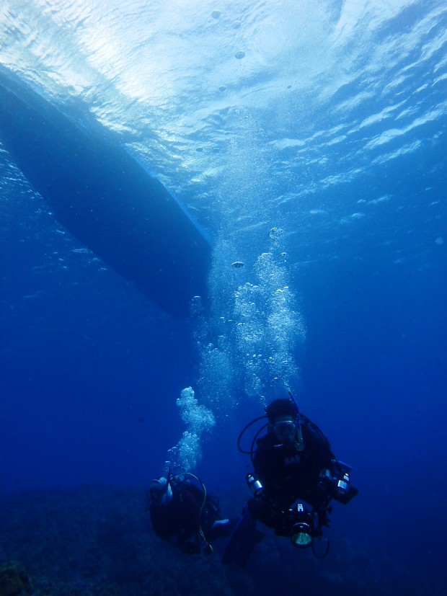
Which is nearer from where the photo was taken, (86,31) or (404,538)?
(86,31)

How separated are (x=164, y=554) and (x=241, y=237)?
14.5 metres

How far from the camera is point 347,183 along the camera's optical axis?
16.9 m

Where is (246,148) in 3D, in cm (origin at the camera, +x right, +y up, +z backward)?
(86, 547, -1264)

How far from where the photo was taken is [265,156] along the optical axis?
44.0 ft

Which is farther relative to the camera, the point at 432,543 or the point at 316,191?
the point at 432,543

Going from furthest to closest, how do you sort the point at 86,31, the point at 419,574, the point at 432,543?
the point at 432,543 → the point at 419,574 → the point at 86,31

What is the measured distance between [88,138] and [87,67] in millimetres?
1733

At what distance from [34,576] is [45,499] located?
11.4 meters

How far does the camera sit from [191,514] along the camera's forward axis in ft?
18.7

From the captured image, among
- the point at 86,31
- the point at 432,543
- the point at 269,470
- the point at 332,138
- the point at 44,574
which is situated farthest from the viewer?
the point at 432,543

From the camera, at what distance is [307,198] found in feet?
57.0

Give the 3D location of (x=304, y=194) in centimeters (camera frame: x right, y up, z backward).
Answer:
(397, 509, -1691)

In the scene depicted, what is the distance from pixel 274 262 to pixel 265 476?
1975 centimetres

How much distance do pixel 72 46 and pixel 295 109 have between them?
272 inches

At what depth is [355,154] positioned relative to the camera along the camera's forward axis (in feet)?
48.6

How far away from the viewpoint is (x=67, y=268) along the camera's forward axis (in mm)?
18828

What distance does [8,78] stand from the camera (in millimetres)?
7988

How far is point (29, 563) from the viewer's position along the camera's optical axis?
10.3 m

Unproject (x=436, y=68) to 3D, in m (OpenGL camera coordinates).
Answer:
(6.68, 7.19, -10.82)

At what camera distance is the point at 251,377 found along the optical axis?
56.9 metres

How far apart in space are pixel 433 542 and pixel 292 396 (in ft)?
75.4

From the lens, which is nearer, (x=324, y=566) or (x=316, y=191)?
(x=324, y=566)
